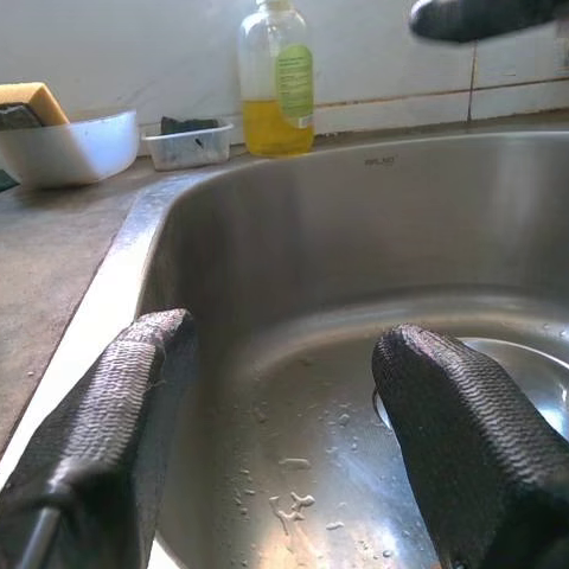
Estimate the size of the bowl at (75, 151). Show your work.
Real size ≈ 11.6 cm
Edges: (4, 162), (138, 143)
Size in the image = √((138 - 4)² + (162 - 143)²) = 135 px
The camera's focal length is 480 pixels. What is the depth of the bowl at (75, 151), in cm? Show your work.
Distance = focal length · real size / size in the image = 480 · 11.6 / 135 = 41.2 cm
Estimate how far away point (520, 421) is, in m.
0.065
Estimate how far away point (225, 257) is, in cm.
43.9
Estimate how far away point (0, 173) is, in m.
0.497
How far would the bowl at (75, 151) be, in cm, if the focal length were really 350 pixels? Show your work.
Distance = focal length · real size / size in the image = 350 · 11.6 / 135 = 30.1 cm
